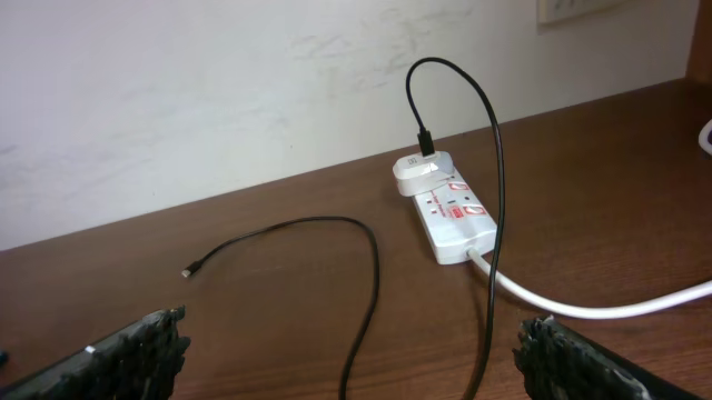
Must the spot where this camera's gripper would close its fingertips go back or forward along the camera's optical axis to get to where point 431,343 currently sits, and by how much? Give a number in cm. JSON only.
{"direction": "forward", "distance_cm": 18.7}

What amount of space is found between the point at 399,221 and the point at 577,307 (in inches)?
8.08

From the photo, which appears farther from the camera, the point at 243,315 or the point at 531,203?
the point at 531,203

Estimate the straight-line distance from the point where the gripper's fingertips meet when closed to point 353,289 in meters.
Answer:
0.27

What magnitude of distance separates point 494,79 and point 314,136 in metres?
0.31

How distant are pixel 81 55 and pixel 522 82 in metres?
0.68

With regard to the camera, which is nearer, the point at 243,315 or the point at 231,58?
the point at 243,315

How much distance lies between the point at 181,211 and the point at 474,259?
506 millimetres

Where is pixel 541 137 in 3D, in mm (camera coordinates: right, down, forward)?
(280, -92, 534)

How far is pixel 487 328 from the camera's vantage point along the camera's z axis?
0.28 m

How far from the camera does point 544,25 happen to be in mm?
540

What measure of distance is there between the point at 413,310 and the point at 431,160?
18.3 cm

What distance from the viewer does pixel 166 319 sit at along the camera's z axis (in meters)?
0.09

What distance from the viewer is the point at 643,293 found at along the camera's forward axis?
27.2 centimetres

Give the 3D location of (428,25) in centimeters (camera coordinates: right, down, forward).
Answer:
(11.3, -25.9, 53.3)

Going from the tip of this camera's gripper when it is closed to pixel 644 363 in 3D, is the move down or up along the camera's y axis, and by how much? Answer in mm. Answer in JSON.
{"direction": "down", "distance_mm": 71}

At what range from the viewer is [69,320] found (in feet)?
1.41

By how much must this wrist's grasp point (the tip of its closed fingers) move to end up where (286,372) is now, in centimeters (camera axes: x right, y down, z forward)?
(-5.4, 10.6, 19.6)

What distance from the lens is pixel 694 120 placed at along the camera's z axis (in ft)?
1.54

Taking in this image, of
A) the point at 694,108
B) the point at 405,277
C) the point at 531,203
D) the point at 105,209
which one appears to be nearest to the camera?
the point at 405,277

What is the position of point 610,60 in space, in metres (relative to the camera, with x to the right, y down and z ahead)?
(0.411, -0.222, 0.571)

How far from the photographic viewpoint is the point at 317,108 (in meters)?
0.58

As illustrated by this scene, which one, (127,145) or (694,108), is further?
(127,145)

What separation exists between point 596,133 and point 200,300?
0.56 meters

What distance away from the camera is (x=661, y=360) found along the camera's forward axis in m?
0.23

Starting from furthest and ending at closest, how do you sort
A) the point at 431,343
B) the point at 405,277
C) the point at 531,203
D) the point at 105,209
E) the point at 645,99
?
1. the point at 105,209
2. the point at 645,99
3. the point at 531,203
4. the point at 405,277
5. the point at 431,343

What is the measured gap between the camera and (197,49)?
1.743 feet
